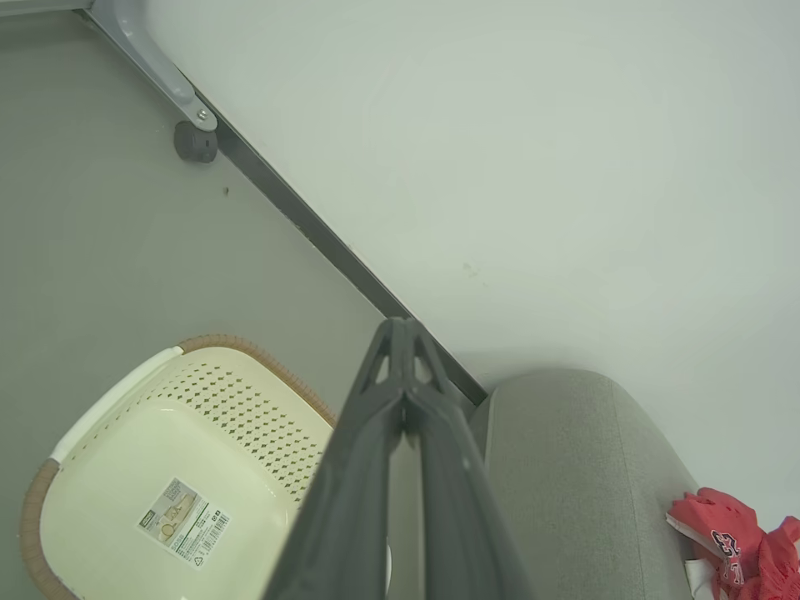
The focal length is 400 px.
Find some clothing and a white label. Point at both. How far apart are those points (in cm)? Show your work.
Clothing: at (752, 565), depth ~ 46.3 cm
White label: at (186, 523), depth ~ 42.5 cm
Difference across the image ~ 66.4 cm
Depth difference = 46.3 - 42.5 = 3.8 cm
Straight-line distance = sqrt(difference across the image**2 + depth difference**2) = sqrt(66.4**2 + 3.8**2) = 66.5 cm
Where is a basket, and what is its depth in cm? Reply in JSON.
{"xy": [164, 497], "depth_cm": 42.1}
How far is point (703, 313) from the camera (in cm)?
63.4
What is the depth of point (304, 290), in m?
0.671
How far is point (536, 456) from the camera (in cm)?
63.3
